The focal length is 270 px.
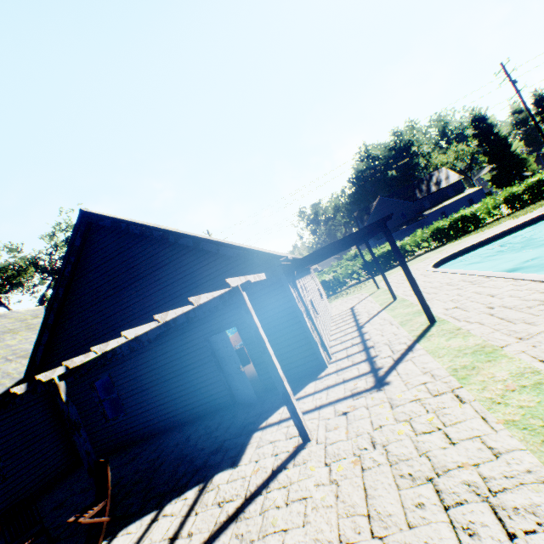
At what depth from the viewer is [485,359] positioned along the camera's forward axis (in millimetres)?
4719

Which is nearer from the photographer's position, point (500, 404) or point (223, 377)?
point (500, 404)

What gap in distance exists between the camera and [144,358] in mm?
9219

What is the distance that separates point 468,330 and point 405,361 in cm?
158

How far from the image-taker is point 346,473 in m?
3.69

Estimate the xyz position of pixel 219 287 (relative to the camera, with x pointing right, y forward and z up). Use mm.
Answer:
(-1635, 8508, -492)

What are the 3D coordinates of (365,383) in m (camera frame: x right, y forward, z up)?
(2.02, 5.86, -2.41)

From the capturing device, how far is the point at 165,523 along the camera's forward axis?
14.6ft

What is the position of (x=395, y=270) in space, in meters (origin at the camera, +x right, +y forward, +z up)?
(9.72, 21.38, 0.10)

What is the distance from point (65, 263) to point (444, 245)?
988 inches

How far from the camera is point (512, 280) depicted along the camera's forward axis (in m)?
7.79

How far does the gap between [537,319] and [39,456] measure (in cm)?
1447

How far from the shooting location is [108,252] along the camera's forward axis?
9.40 meters

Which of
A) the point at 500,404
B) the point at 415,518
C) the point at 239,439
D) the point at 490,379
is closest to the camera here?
the point at 415,518

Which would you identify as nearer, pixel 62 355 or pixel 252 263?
pixel 252 263

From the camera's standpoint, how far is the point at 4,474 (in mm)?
8203

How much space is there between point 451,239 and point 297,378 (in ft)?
72.6

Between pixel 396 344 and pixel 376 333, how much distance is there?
1599 mm

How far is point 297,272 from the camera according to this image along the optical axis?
10664mm

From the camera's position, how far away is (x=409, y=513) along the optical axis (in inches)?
109

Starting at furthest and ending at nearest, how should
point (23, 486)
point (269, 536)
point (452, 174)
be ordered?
point (452, 174) > point (23, 486) > point (269, 536)

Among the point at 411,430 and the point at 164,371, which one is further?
the point at 164,371

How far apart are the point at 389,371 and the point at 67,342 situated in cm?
1080
